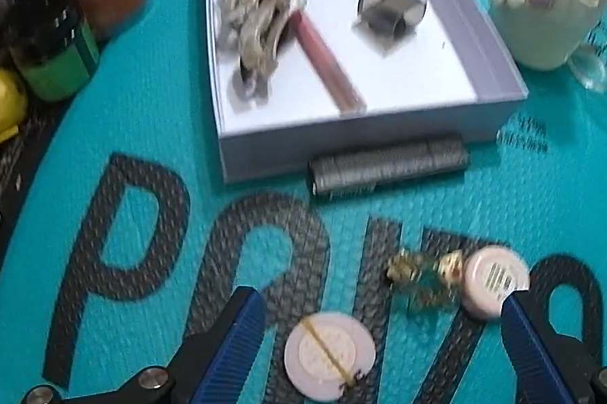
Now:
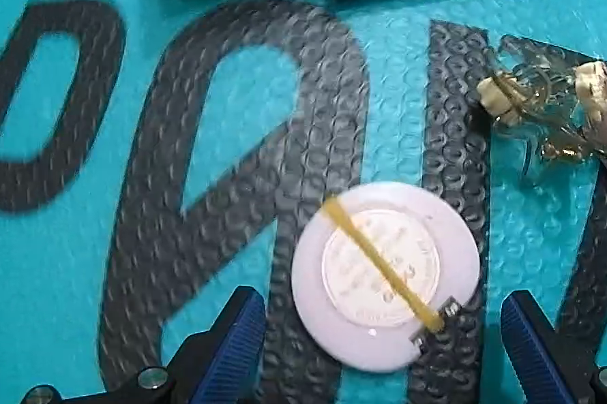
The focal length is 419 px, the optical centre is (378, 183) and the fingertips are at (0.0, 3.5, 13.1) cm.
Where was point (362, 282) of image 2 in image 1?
[317, 358]
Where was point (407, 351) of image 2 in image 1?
[337, 393]
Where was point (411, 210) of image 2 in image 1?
[343, 326]
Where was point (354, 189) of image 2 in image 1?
[317, 313]
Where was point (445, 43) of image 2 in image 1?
[375, 231]
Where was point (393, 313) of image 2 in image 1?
[331, 374]
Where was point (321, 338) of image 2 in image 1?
[295, 382]
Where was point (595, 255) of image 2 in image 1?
[449, 355]
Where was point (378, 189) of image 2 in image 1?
[328, 314]
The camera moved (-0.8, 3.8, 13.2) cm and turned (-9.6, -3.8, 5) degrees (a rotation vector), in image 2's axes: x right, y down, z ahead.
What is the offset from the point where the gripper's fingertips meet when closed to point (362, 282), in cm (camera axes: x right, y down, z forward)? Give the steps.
Match in image 1: (317, 358)
Lens distortion: too large to triangulate
Estimated depth ≈ 11.5 cm
Right of the camera = (x − centre x) × depth ÷ focal length = (362 − 378) × 11.5 ÷ 419 = -0.4 cm
Down from the camera = (y − centre y) × depth ÷ focal length = (282 − 183) × 11.5 ÷ 419 = 2.7 cm
From the fingertips = (right, down, depth) − fingertips = (-0.4, 2.7, 11.5) − (0.0, 3.5, 13.1) = (-0.4, -0.8, -1.6) cm
Would closing now pinch that exact spot? maybe
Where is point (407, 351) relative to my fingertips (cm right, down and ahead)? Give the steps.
Match in image 1: (337, 393)
Lens distortion: too large to triangulate
Estimated depth ≈ 11.3 cm
Right of the camera ≈ 0.8 cm
Down from the camera ≈ 4.8 cm
From the fingertips = (right, down, depth) − fingertips = (0.8, 4.8, 11.3) − (0.0, 3.5, 13.1) = (0.8, 1.3, -1.8) cm
Would closing now pinch that exact spot? yes
